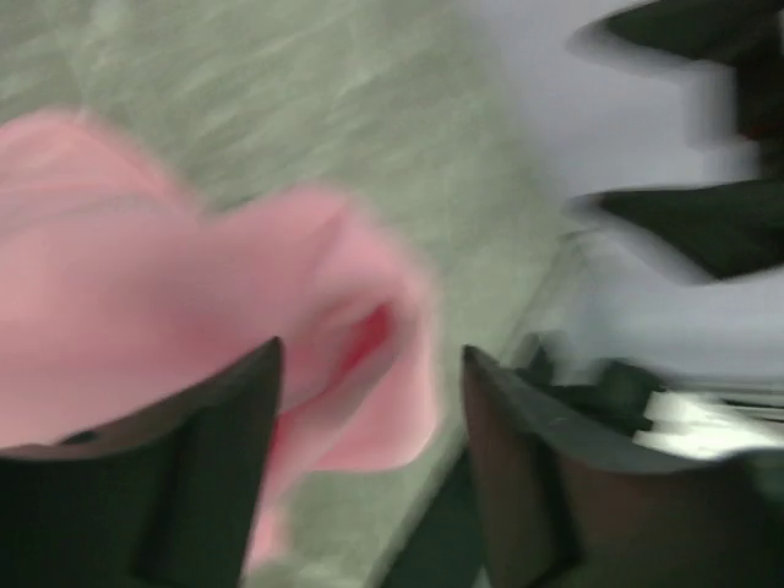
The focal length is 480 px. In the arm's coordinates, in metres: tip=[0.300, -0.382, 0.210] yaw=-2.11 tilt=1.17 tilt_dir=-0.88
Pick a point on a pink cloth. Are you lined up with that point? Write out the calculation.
Pink cloth: at (131, 293)
Going straight down, the gripper lands at: (194, 364)
Gap right in the picture ≈ -0.040 m
Gap up in the picture ≈ 0.040 m
Picture right, in the arm's axes = (cos(yaw), sin(yaw)) = (cos(-2.11), sin(-2.11)) = (-0.513, -0.858)
Picture up, in the arm's axes = (-sin(yaw), cos(yaw)) = (0.858, -0.513)
Move = gap right × picture right + gap up × picture up = -0.040 × (-0.513, -0.858) + 0.040 × (0.858, -0.513) = (0.055, 0.014) m
Goal = tip + move = (0.300, -0.382) + (0.055, 0.014) = (0.355, -0.368) m
Distance to move = √(0.055² + 0.014²) = 0.057 m
Lined up (within 0.02 m)? 0.057 ≥ 0.02, so no
